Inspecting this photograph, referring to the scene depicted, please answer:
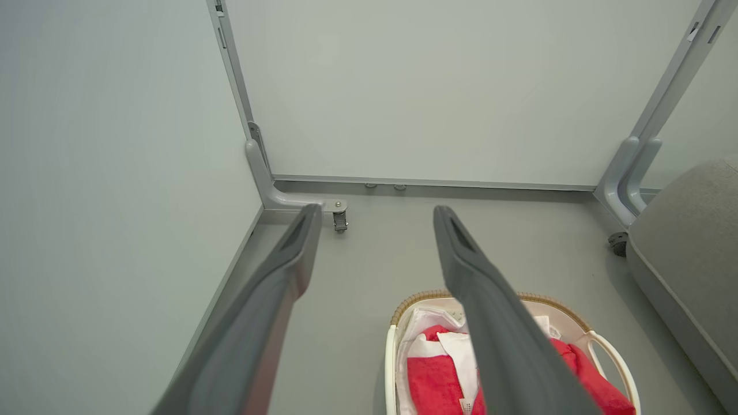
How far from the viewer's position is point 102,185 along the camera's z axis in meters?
0.284

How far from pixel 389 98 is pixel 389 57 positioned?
0.281ft

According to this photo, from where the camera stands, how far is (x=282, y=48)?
0.585 m

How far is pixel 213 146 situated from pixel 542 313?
0.602 meters

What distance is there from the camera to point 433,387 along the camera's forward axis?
14.40 inches

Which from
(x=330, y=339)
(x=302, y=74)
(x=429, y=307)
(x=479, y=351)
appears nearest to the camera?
(x=479, y=351)

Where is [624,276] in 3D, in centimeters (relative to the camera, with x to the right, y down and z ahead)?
(58.5, 18.2, 62.9)

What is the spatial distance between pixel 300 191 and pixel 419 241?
1.280 feet

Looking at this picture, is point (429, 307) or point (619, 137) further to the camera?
point (619, 137)

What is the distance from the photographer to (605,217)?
783mm

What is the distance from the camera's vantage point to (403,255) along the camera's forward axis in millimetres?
678

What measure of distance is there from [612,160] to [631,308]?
1.224 ft

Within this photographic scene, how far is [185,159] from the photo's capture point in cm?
41.0

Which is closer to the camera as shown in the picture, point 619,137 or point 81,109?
point 81,109

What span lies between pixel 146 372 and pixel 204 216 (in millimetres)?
229

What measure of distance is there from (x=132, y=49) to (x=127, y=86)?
43 millimetres

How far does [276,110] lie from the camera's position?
0.670 meters

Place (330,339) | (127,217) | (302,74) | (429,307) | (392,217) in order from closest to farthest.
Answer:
(127,217), (429,307), (330,339), (302,74), (392,217)

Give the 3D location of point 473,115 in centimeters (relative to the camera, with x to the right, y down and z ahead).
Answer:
(24.4, -19.4, 66.3)

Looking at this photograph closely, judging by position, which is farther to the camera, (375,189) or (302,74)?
(375,189)

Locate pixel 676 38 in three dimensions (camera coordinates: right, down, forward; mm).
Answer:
(631, -329, 541)

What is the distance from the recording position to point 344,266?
2.143 ft

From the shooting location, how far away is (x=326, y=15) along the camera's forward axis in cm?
54.5
